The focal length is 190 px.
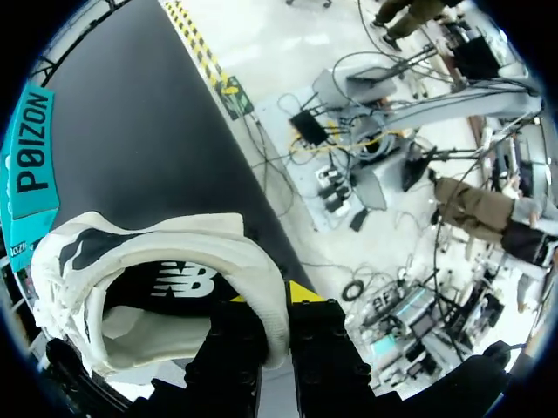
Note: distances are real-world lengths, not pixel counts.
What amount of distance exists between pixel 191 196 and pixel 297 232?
88.1 centimetres

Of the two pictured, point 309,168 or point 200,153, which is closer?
point 200,153

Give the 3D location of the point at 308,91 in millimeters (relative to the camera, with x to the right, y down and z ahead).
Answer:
(158, -678, 845)

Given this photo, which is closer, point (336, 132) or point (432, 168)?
point (336, 132)

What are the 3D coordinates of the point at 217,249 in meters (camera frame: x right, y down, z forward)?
(-0.029, 0.017, 0.081)

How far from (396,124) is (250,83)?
0.812 metres

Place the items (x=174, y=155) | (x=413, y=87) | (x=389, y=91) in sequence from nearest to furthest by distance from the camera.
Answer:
(x=174, y=155), (x=389, y=91), (x=413, y=87)

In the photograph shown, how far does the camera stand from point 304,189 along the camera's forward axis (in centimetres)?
92.4

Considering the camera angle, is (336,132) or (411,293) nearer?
(336,132)

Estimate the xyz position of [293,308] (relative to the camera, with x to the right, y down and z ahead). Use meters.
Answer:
(0.007, 0.049, 0.086)

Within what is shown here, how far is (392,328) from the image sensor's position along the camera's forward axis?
1299 mm

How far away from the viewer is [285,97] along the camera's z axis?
0.837 metres

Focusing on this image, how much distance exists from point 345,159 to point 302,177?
0.272 meters

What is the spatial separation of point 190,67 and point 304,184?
775 mm

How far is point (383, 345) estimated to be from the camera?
1.320 m

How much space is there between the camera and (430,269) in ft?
4.719

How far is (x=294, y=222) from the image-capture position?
1058 mm

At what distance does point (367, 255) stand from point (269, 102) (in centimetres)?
118.0

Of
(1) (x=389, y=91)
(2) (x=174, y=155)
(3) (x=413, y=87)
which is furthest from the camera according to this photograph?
(3) (x=413, y=87)

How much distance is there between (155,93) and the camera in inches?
7.60

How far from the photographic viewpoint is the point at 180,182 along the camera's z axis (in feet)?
0.741

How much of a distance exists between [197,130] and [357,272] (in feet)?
4.345

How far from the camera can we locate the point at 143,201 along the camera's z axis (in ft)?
0.714
